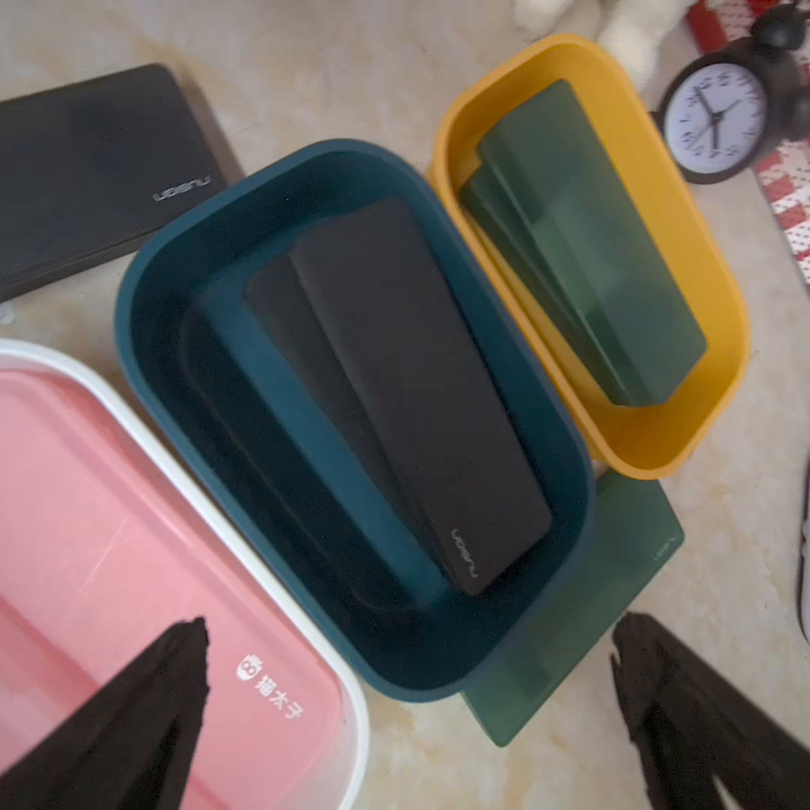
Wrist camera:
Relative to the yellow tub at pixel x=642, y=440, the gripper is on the left.
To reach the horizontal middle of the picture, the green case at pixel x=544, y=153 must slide left.
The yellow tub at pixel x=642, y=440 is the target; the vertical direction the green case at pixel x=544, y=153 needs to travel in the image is down.
